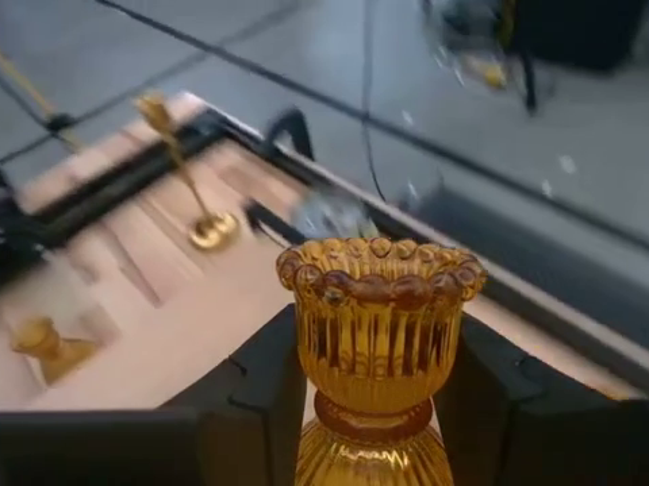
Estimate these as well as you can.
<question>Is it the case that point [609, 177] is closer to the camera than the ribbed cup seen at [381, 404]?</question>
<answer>No</answer>
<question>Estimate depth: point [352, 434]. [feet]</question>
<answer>0.3</answer>
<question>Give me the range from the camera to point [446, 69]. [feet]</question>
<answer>7.6</answer>
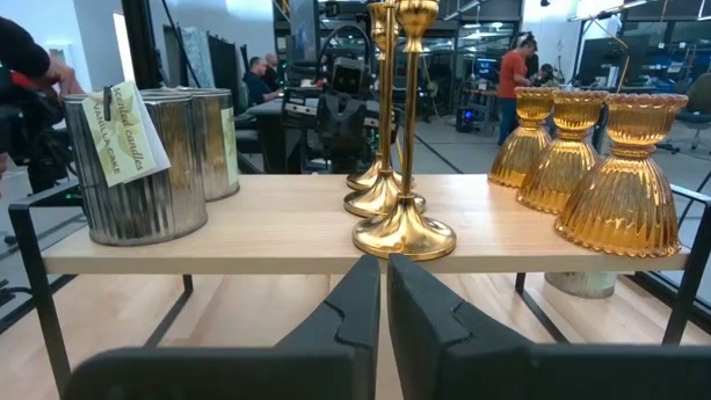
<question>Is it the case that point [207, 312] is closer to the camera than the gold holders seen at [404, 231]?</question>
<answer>No</answer>
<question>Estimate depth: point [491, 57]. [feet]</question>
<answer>15.1</answer>
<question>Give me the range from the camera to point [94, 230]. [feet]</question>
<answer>0.8</answer>
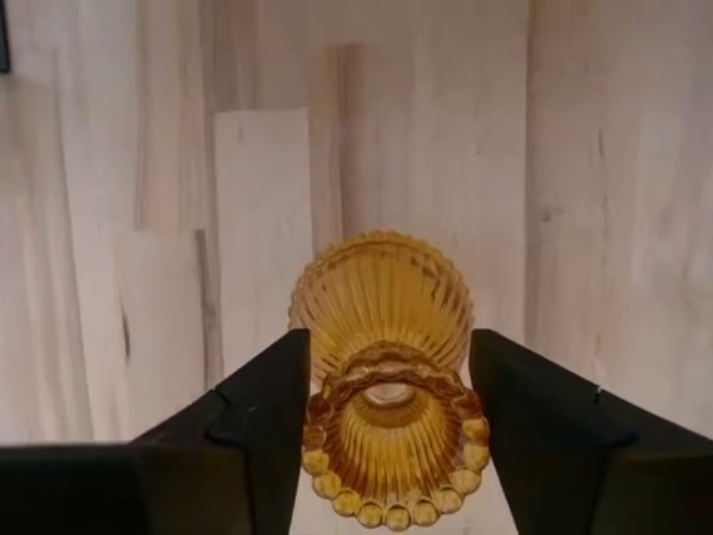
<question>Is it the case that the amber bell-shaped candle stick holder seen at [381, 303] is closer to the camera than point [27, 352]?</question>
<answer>Yes</answer>
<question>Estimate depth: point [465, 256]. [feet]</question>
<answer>0.7</answer>
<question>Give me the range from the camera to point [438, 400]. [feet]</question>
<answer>0.3</answer>
